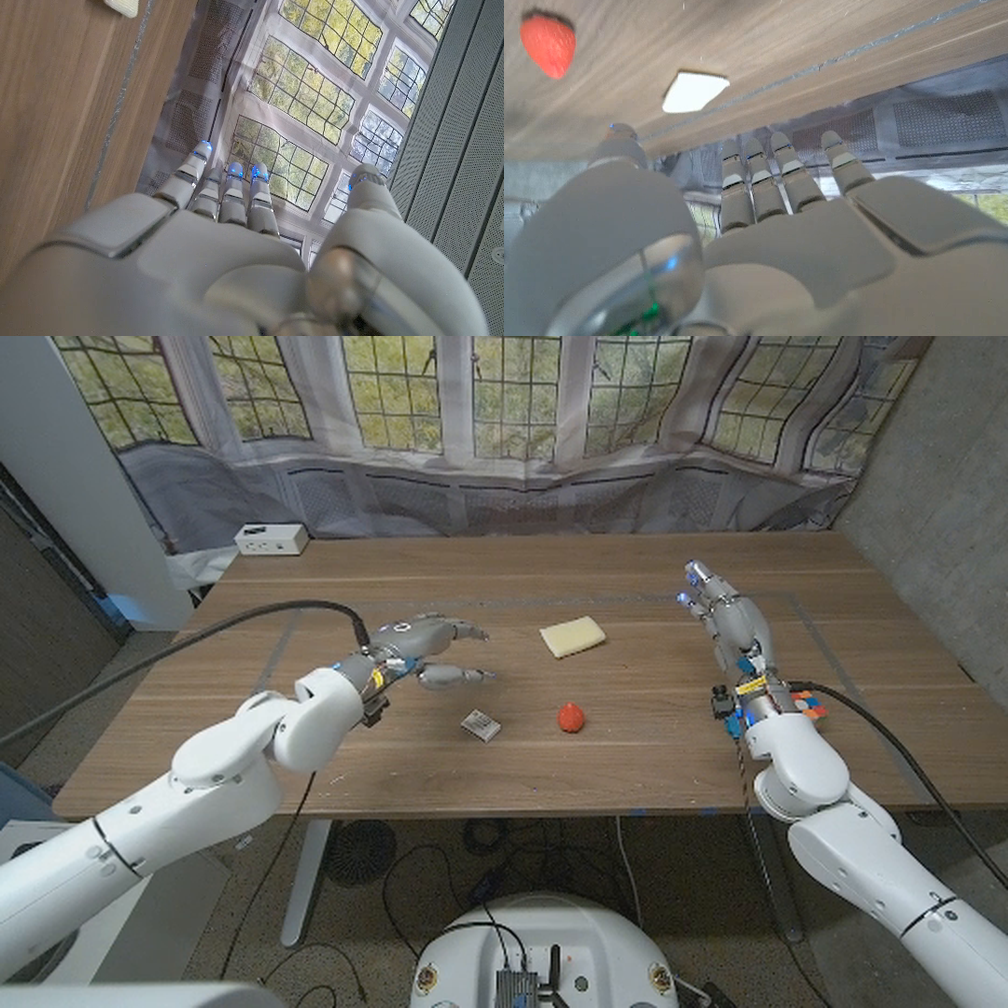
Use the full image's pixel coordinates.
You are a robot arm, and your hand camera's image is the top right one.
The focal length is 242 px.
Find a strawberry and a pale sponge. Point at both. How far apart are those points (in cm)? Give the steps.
Strawberry: at (549, 44), depth ≈ 20.7 cm
Pale sponge: at (695, 90), depth ≈ 38.6 cm
Difference in the image plane ≈ 9.5 cm
Depth difference = 38.6 - 20.7 = 17.9 cm
Total distance = √(difference in the image plane² + depth difference²) = √(9.5² + 17.9²) = 20.3 cm
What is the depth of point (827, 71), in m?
0.419
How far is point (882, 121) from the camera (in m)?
0.542
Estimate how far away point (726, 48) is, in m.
0.305
